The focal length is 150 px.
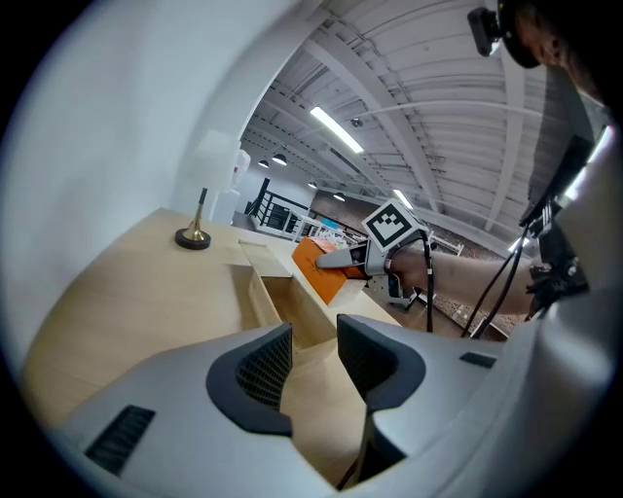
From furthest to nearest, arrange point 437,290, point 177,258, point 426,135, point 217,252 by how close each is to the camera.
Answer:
1. point 426,135
2. point 217,252
3. point 177,258
4. point 437,290

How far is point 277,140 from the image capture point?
4113mm

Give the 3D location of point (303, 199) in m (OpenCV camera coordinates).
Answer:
(-0.385, -1.877, 5.615)

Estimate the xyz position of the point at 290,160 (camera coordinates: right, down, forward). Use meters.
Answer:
(-0.823, -3.179, 4.900)

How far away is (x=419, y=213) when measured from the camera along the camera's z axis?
3922 mm

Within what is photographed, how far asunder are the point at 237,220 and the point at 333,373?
3850mm

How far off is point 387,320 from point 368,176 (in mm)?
4119

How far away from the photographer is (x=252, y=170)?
467.3cm

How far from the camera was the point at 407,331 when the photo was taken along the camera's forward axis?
7.1cm

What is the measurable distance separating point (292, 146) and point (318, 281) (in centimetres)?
495.4

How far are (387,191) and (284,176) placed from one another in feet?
12.057

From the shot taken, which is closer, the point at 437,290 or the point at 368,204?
the point at 437,290

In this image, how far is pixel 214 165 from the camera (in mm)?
354

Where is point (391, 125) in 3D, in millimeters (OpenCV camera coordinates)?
(1108, -1714, 1564)

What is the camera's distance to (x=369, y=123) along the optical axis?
203.9cm

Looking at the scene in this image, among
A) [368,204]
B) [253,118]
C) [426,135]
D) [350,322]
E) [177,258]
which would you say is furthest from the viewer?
[368,204]

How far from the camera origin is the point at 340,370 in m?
0.267

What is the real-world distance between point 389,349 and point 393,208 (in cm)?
19.5

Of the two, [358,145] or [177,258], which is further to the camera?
[358,145]

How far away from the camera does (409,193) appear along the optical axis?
12.118 feet

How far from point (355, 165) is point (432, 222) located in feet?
9.218

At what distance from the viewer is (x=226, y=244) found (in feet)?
1.811
